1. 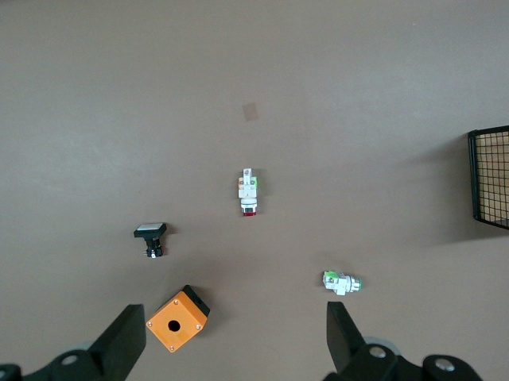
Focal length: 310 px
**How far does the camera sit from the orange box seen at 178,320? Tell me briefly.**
It's about 52.7 cm away.

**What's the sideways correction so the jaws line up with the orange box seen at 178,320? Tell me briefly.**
My estimate is 12.7 cm left.

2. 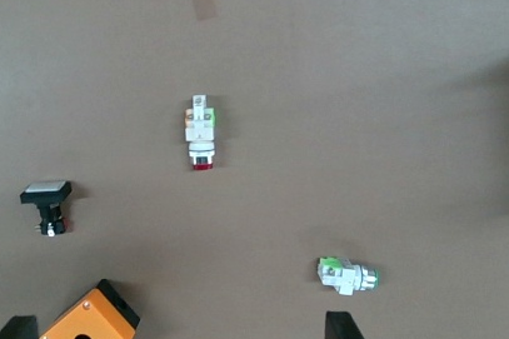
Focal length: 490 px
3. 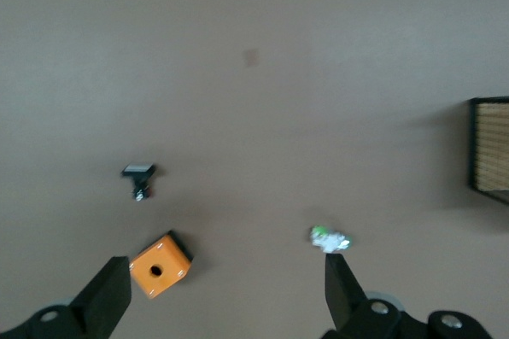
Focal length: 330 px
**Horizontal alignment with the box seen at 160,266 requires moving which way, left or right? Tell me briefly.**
Left, judging by the image.

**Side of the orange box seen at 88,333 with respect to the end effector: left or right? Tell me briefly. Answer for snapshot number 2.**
Confirmed: left.

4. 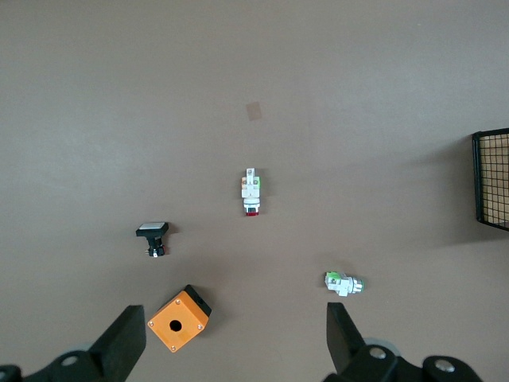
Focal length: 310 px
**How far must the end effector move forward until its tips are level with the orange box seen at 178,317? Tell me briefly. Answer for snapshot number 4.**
34.7 cm in the pointing direction.

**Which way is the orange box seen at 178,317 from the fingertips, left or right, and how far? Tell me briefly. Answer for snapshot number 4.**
Maybe 12.5 cm left.

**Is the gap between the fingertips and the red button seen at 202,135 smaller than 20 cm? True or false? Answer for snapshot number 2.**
false

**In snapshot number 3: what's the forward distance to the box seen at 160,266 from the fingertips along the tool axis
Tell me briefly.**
About 37.6 cm.

